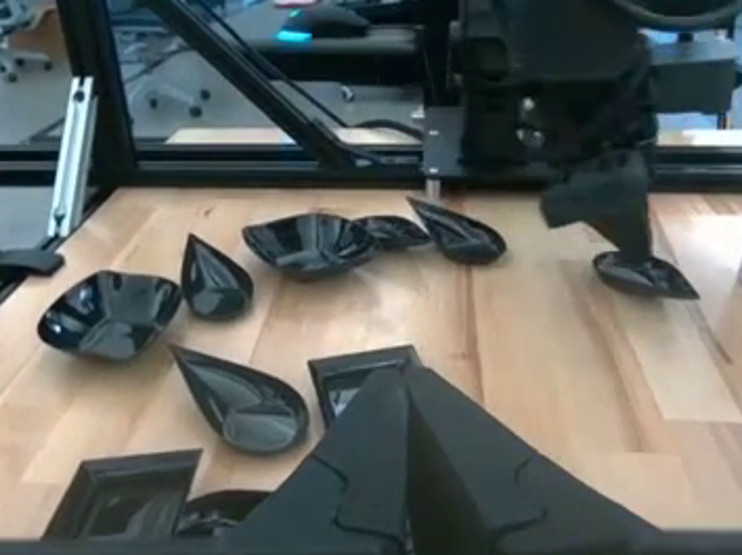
**Keeping the glossy black mini plate at (x=338, y=371) where it is, which way must the black teardrop plate at (x=216, y=283) be moved to reach it, right or left?**
right

**in this photo, which way does the glossy black mini plate at (x=338, y=371) have to slide to end up at the dark plate at (x=110, y=315): right or left?**
left

**Is the dark plate at (x=110, y=315) narrow enough for gripper fingers that max out at 0.03 m? Yes or no?**
no

**Does the black teardrop plate at (x=216, y=283) span more than 0.061 m in width? Yes or no?**
no

**The black teardrop plate at (x=216, y=283) remains still. In the picture, must the glossy black mini plate at (x=338, y=371) travel down or up to get to it?**
up

